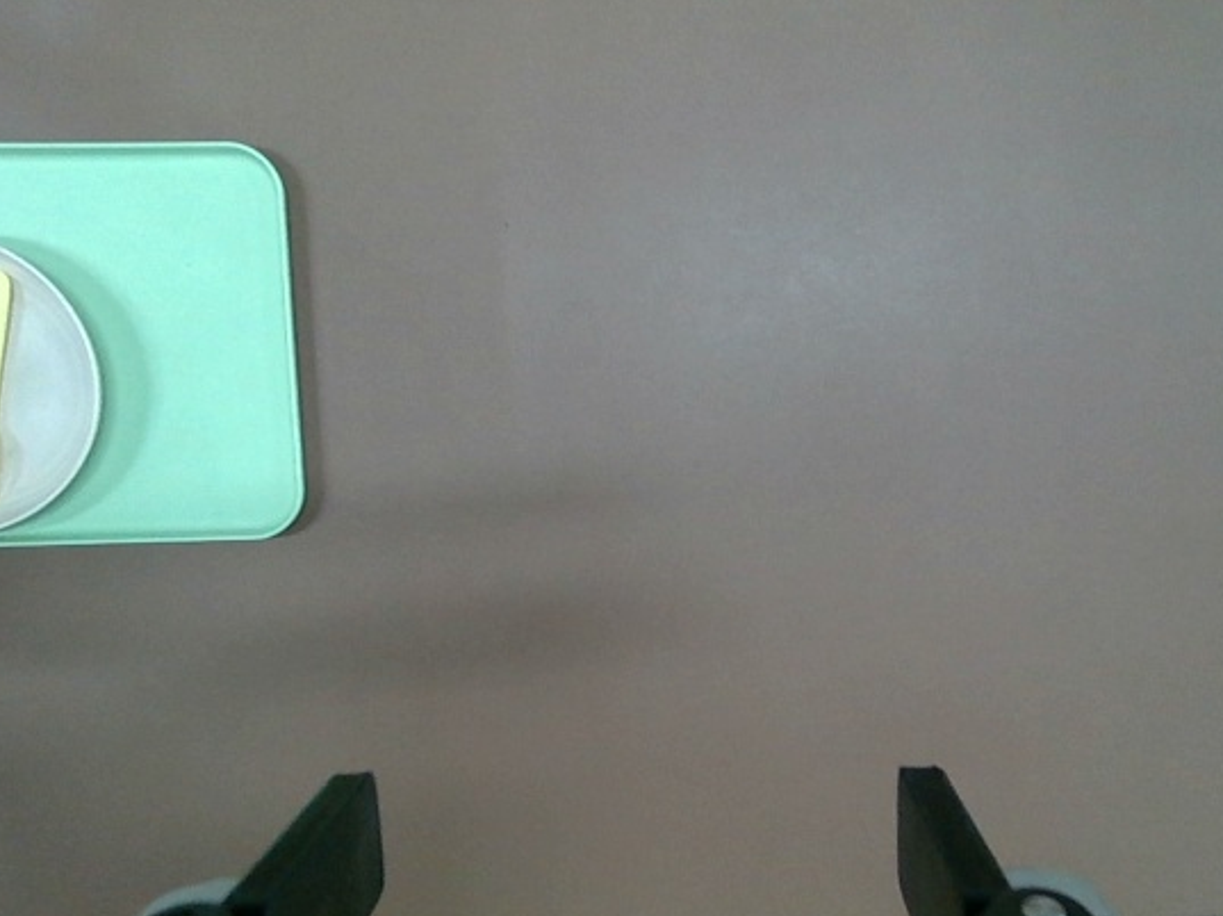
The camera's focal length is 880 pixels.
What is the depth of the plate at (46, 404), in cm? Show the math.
Physical span ≈ 16.8 cm
Edge pixels: (31, 265), (31, 516)
Span in pixels = 516 - 265 = 251 px
Distance = focal length * physical span / span in pixels = 880 * 16.8 / 251 = 58.9 cm
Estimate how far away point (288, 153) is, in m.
0.585
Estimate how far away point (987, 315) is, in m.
0.618
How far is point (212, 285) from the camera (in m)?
0.590
